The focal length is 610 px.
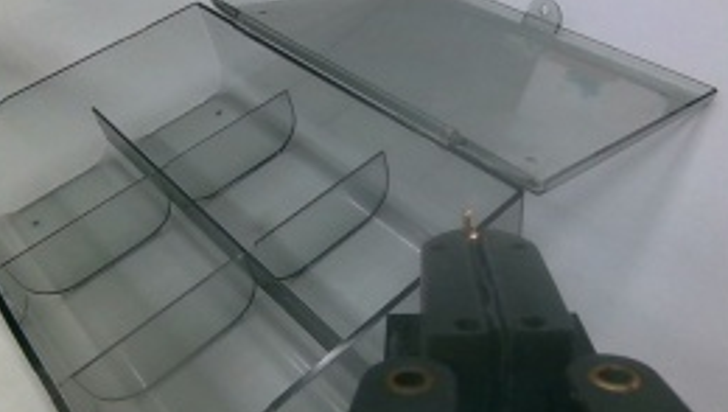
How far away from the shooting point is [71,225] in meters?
0.254

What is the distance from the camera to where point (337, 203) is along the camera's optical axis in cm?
23.2

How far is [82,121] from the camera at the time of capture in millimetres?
266

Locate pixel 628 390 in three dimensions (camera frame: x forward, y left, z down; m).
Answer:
(0.064, -0.029, 0.021)

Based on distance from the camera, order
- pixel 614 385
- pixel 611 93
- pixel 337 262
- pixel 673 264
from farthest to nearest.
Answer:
pixel 611 93, pixel 337 262, pixel 673 264, pixel 614 385

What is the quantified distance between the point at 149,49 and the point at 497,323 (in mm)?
232

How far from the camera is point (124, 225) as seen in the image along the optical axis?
24.8 cm

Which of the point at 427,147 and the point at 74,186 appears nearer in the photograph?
the point at 427,147

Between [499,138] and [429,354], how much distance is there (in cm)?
18.3

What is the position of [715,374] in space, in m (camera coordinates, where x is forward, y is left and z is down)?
(0.163, -0.101, 0.048)

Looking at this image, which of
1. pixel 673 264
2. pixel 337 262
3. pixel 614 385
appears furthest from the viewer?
pixel 337 262

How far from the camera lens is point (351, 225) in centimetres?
22.6

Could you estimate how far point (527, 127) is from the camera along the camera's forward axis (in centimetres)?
24.8

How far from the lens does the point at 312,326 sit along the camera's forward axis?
18.2cm

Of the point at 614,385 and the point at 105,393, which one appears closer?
the point at 614,385

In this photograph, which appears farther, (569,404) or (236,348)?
(236,348)

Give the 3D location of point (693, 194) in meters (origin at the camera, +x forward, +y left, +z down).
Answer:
(0.208, -0.118, -0.004)

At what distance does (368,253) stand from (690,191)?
118mm

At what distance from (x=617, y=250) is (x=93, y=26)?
326 millimetres

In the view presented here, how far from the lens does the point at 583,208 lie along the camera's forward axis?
0.699ft

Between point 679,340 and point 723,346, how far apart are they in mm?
12

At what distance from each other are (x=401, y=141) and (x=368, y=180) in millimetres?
22

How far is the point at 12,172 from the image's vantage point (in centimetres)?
25.6
